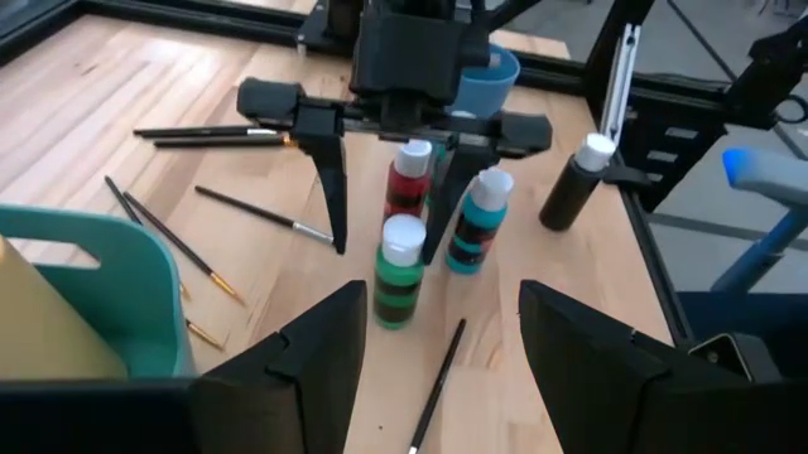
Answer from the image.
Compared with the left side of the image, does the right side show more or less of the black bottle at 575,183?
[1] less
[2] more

2

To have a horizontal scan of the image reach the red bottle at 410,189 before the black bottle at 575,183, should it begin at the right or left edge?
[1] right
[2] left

2

